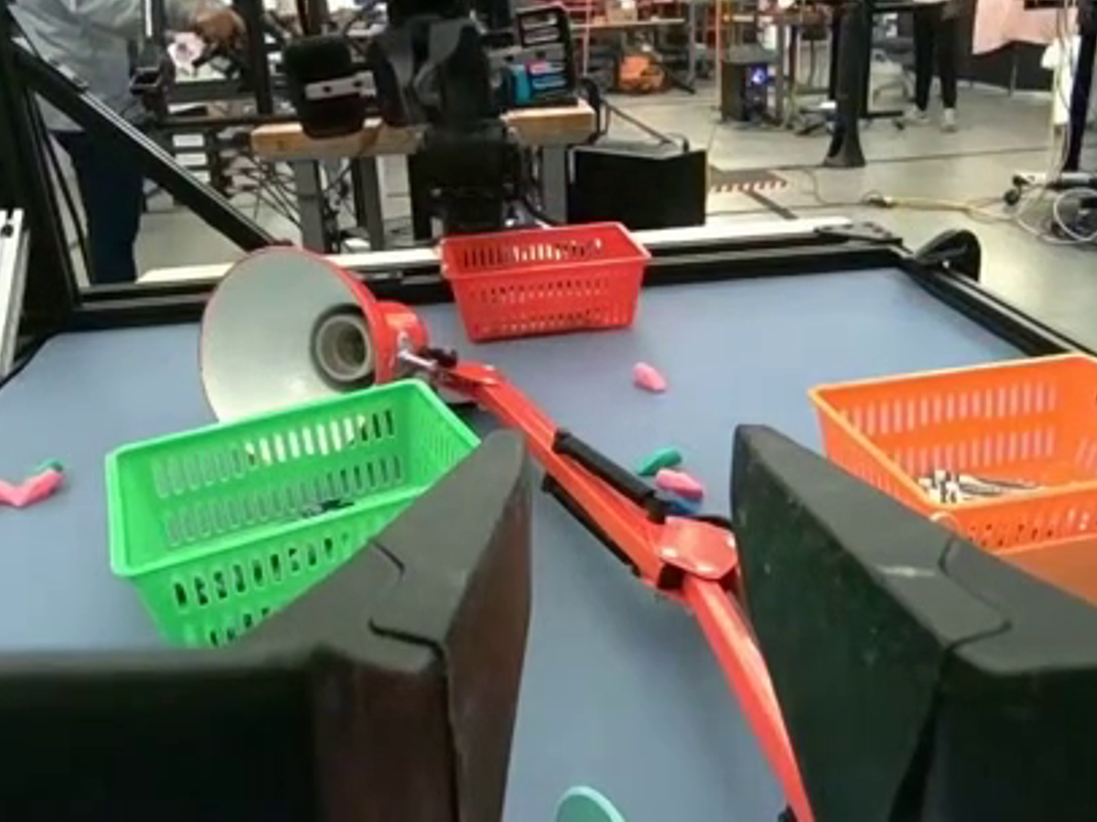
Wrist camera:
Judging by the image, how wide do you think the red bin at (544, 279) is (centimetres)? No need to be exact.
It's about 14 centimetres across.

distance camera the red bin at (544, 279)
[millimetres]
The camera is 652 millimetres from the red bin at (544, 279).

